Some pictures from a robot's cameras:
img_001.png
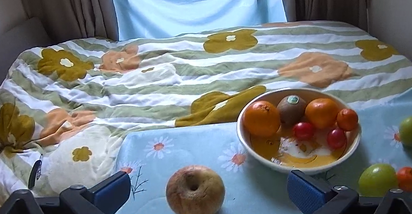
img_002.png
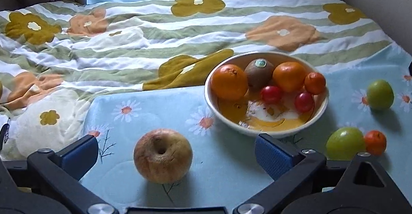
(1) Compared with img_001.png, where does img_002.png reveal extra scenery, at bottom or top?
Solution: bottom
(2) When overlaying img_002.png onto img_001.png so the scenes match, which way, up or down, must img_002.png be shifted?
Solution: down
